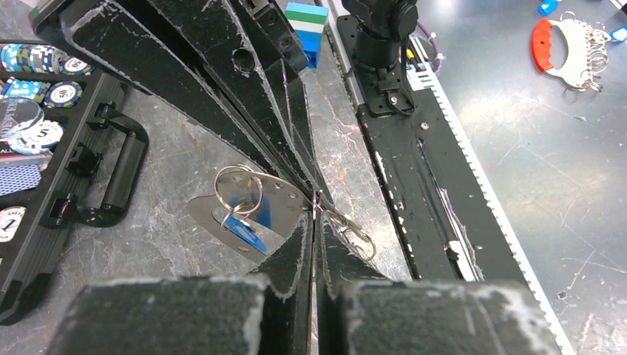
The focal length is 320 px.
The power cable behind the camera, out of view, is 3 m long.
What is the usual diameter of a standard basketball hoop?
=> About 45 cm (18 inches)
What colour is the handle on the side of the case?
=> The handle on the case is black.
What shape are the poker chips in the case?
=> Round and flat
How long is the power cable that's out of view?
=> The power cable is 3 m long.
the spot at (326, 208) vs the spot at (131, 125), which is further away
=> spot at (131, 125)
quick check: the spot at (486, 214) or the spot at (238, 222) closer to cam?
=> spot at (238, 222)
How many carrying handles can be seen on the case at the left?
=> There is one carrying handle on the case.
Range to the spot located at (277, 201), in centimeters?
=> 15.0
